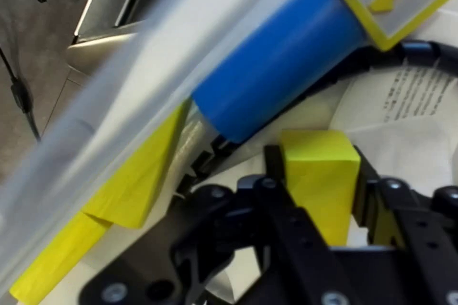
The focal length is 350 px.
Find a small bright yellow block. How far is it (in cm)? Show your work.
Pixel: (85, 229)
Opposite edges: (47, 246), (71, 268)
Span in pixels = sqrt((71 - 47)^2 + (268 - 246)^2) = 33 px
True span: about 1.5 cm
Depth = focal length * true span / span in pixels = 350 * 1.5 / 33 = 15.9 cm
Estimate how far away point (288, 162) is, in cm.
14.1
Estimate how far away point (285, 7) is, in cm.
12.7
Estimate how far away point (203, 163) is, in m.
0.165
